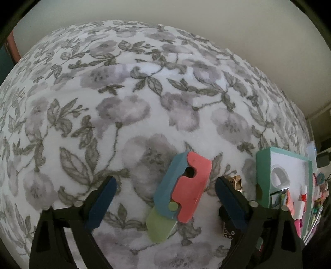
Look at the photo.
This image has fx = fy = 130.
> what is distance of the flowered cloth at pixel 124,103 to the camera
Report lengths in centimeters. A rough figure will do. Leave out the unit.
15
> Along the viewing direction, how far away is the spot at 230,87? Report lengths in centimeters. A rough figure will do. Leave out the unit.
20
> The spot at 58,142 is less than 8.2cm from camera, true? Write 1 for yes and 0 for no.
0
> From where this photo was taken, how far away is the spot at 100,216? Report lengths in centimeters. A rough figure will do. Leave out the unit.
7
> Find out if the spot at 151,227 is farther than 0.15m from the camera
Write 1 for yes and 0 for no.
0
